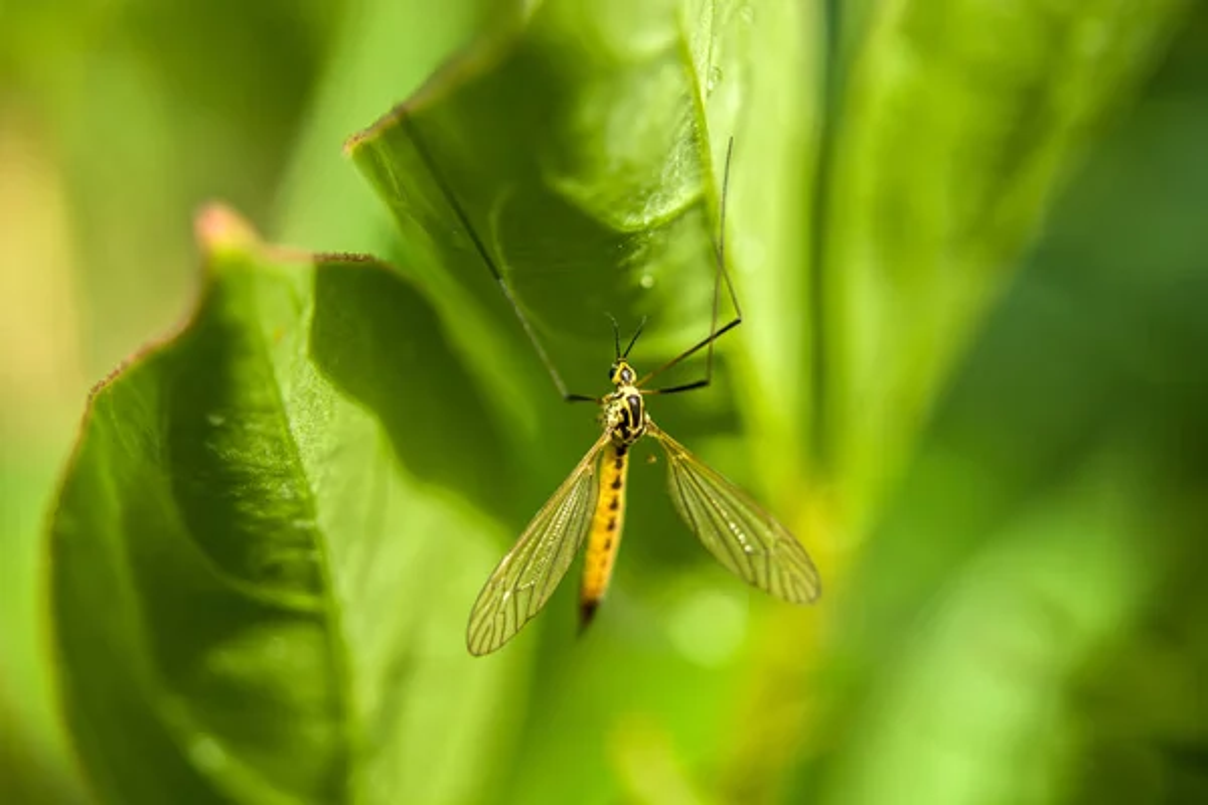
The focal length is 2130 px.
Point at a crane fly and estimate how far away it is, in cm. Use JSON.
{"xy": [609, 488], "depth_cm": 14.7}
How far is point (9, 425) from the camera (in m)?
0.190
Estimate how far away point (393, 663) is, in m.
0.125
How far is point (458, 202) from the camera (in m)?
0.111
